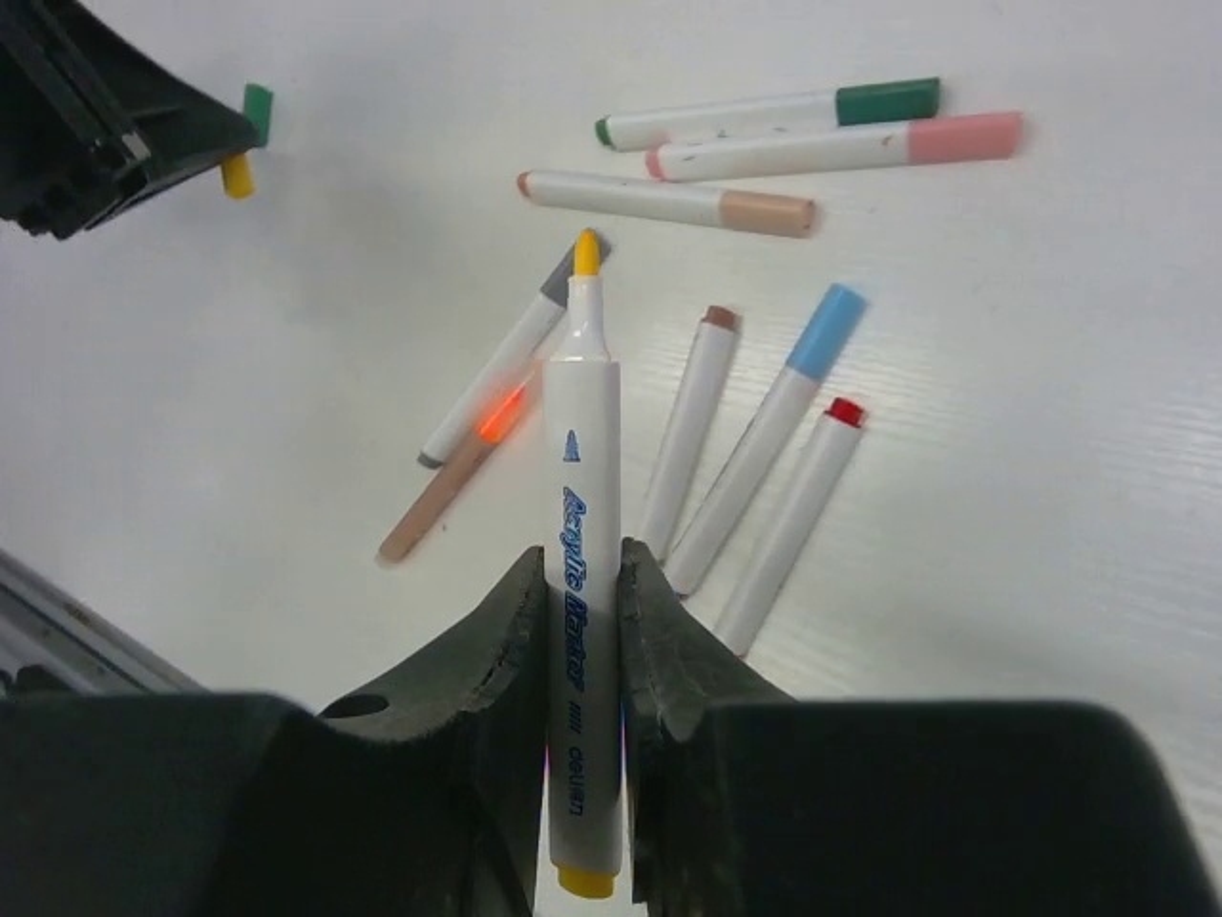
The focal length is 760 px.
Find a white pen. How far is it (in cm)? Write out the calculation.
Location: (579, 373)
Endpoints: (545, 563), (620, 563)
Apparent size = 620 - 545 = 75 px
Real size ~ 1.2 cm
Depth = focal length * real size / apparent size = 760 * 1.2 / 75 = 12.2 cm
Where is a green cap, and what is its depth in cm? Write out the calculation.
Location: (905, 100)
Endpoints: (837, 107), (938, 97)
Apparent size = sqrt((938 - 837)**2 + (107 - 97)**2) = 101 px
Real size ~ 3.0 cm
Depth = focal length * real size / apparent size = 760 * 3.0 / 101 = 22.6 cm
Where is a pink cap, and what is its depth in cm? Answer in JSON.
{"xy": [965, 138], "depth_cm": 22.3}
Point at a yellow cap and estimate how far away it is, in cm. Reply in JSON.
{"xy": [583, 883], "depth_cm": 12.3}
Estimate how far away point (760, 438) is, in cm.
25.1
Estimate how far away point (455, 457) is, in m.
0.317
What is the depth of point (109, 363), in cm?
47.5
